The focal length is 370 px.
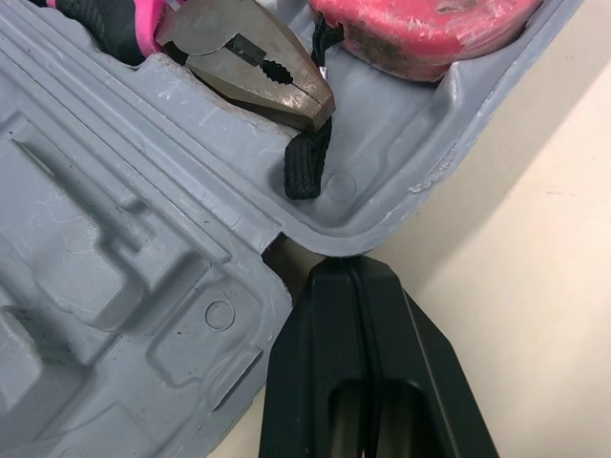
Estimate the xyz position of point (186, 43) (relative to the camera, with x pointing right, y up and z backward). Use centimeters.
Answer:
(-3.5, 5.5, -10.9)

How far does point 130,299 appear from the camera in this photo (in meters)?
0.098

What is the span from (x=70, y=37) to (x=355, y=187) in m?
0.100

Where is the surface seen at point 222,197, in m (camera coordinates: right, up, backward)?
(-0.021, 0.009, -0.094)

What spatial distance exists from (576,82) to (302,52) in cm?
8.6

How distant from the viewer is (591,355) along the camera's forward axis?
97 millimetres

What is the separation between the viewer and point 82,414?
10.1cm

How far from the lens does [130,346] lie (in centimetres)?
10.3

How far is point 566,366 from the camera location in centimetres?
9.7

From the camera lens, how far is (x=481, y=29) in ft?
0.300

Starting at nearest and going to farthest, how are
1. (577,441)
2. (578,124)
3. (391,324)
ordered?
1. (391,324)
2. (577,441)
3. (578,124)

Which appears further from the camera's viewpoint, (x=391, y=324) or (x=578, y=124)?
(x=578, y=124)

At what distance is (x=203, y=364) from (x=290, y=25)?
0.102 m

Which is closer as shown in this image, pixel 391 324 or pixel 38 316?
pixel 391 324

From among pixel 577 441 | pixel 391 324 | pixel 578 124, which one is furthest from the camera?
pixel 578 124

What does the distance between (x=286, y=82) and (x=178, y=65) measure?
0.034 m

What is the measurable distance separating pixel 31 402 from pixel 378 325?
9.2 centimetres

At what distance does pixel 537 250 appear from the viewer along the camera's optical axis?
106 mm

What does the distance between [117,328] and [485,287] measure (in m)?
0.101

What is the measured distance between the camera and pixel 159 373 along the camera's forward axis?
0.330ft

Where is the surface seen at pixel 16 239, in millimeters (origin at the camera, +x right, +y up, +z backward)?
(-82, -2, -106)

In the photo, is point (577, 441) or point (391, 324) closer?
point (391, 324)

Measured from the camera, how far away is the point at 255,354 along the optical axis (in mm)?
90
